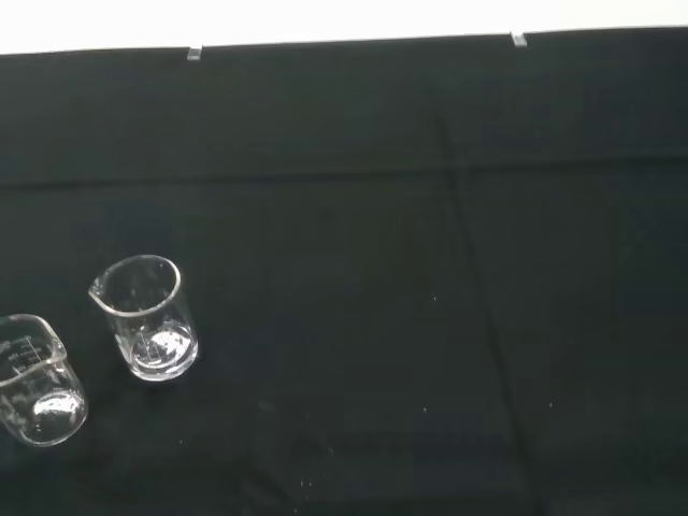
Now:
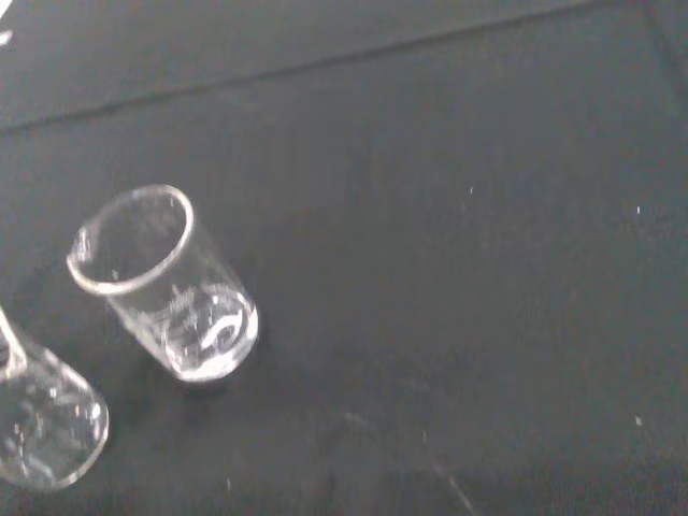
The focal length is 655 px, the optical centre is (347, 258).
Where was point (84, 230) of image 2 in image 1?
[101, 275]
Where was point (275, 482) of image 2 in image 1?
[210, 444]
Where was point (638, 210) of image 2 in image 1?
[432, 299]
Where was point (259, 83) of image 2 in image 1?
[193, 184]
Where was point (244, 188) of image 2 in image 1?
[184, 258]
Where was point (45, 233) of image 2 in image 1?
[22, 274]
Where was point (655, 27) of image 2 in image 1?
[452, 191]
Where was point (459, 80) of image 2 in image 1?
[334, 205]
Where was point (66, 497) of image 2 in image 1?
[58, 453]
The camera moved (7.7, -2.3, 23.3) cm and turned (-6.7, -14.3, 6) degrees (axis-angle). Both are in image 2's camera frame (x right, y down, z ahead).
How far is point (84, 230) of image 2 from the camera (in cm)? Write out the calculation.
In image 1: (101, 275)
Lens distortion: small
With the camera's turn undone = (101, 275) rotated by (6.7, 14.3, -6) degrees = (273, 215)
Shift in x = 273 - 84 = 189 px
Pixels from centre = 273 - 347 = -74 px
Depth = (focal length * move right - pixels from centre * move ahead) / shift = (655 * 7.7 - (-74) * 23.3) / 189 = (5043.5 - (-1724.2)) / 189 = 6767.7 / 189 = 35.8 cm
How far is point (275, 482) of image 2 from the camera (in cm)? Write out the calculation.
In image 1: (210, 444)
Lens distortion: small
With the camera's turn undone = (210, 444) rotated by (6.7, 14.3, -6) degrees = (392, 365)
Shift in x = 392 - 275 = 117 px
Pixels from centre = 392 - 347 = 45 px
Depth = (focal length * move right - pixels from centre * move ahead) / shift = (655 * 7.7 - 45 * 23.3) / 117 = (5043.5 - 1048.5) / 117 = 3995 / 117 = 34.1 cm
